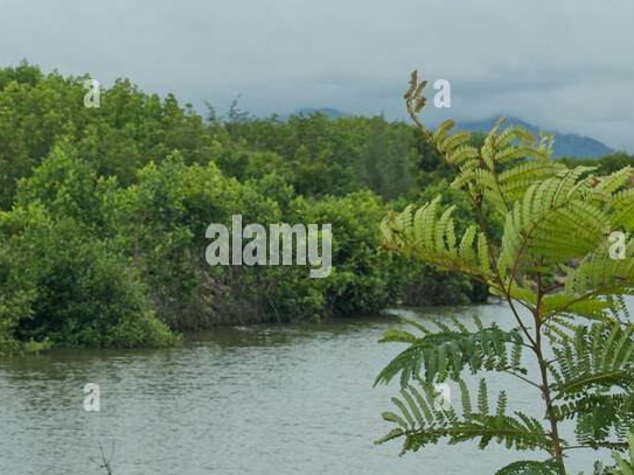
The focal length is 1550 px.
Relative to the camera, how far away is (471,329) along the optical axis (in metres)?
4.47

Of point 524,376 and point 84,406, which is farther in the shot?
point 84,406

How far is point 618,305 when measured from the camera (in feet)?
15.2

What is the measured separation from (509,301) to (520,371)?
202mm

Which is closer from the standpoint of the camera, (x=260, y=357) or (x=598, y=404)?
(x=598, y=404)

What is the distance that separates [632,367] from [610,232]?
1.23 ft

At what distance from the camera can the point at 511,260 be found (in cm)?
422

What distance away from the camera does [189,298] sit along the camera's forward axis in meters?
61.1

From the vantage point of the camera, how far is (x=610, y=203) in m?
4.36

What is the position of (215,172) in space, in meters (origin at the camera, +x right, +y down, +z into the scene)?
(-4.33, -2.78, 66.25)

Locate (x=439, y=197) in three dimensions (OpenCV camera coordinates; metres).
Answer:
(0.35, -0.11, 4.51)

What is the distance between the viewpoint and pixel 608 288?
14.2 feet

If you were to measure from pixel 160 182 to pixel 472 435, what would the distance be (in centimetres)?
5691

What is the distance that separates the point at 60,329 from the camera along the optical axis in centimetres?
5397

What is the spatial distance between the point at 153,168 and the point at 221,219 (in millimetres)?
3694

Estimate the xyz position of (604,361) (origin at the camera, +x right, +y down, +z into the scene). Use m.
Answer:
(0.80, 0.34, 4.32)

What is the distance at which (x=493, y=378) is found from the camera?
4258 centimetres

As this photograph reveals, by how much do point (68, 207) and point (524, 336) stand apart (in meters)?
55.7

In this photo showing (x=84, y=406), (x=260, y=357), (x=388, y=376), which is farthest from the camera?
(x=260, y=357)

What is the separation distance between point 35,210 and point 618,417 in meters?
52.8

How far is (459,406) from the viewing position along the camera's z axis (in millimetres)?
4940

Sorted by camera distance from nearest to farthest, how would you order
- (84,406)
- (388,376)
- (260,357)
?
(388,376) < (84,406) < (260,357)
